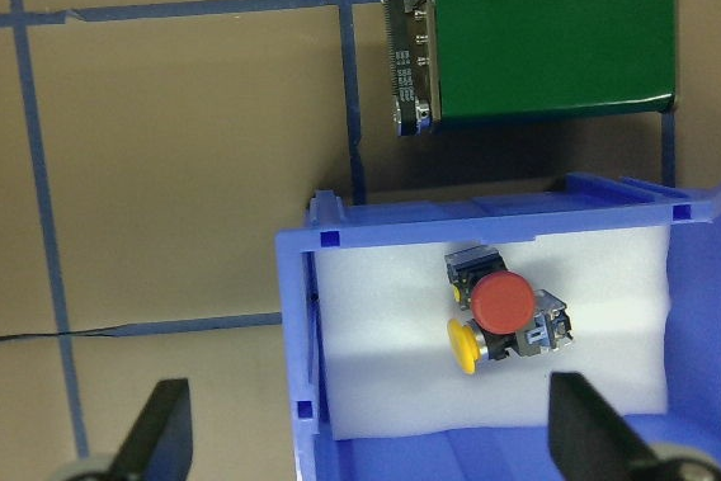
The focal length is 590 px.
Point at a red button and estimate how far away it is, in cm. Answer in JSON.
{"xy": [502, 306], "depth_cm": 35.8}
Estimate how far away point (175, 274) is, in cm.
45.5
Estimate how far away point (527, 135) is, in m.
0.444
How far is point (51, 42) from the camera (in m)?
0.434
